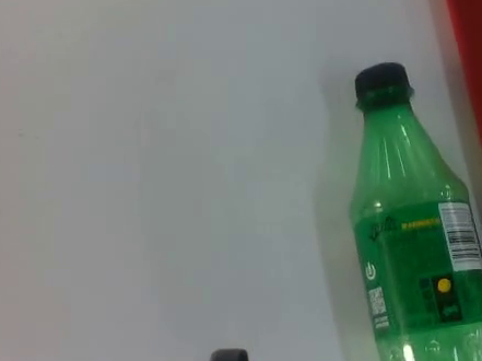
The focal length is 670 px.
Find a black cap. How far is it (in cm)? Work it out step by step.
Location: (383, 79)
Edge pixels: (356, 84), (407, 78)
Apparent size = √((407 − 356)² + (84 − 78)²) = 51 px
True size ≈ 2.7 cm
Distance = focal length × true size ÷ apparent size = 670 × 2.7 ÷ 51 = 35.5 cm
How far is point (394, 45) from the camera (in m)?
0.41
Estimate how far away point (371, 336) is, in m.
0.36
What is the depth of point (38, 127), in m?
0.38
